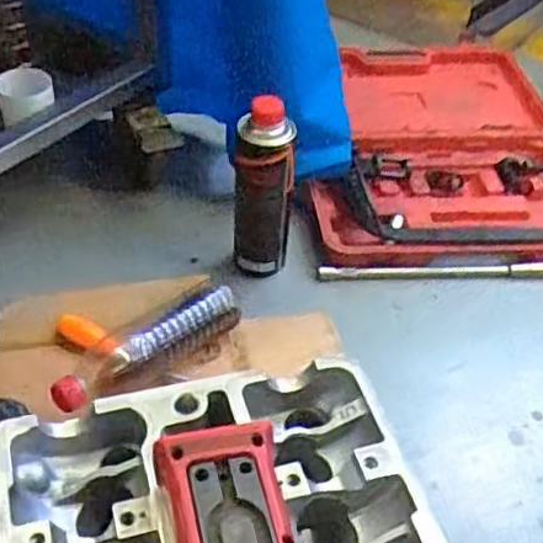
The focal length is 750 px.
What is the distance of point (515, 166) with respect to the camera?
1.12m

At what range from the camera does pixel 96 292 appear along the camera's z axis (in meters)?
0.82

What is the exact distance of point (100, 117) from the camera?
3.301 ft

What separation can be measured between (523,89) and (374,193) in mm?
472

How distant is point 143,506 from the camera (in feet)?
1.10

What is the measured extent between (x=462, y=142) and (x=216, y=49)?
0.45 meters

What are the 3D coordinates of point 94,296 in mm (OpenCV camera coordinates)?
(-195, 27, 820)

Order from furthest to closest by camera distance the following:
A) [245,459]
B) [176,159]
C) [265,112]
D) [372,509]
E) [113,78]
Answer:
1. [176,159]
2. [113,78]
3. [265,112]
4. [372,509]
5. [245,459]

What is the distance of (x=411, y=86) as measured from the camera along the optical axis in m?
1.33

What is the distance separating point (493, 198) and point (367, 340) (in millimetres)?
320

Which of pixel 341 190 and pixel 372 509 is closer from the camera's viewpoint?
pixel 372 509

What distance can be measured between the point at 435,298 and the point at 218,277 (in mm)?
269

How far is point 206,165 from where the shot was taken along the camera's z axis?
1.09 metres

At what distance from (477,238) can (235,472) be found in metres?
0.76

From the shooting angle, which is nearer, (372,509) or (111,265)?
(372,509)

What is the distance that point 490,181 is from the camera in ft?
3.59

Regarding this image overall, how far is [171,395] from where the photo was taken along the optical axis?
0.38 m

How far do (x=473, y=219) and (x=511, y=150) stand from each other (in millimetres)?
185

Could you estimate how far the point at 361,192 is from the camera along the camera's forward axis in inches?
39.90

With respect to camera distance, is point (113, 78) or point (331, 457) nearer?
point (331, 457)

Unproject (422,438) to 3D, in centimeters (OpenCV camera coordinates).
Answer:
(15.9, 17.6, 79.0)

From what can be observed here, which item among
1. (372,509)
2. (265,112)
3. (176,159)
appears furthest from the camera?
(176,159)

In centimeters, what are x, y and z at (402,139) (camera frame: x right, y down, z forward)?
(20.0, -20.2, 115.9)
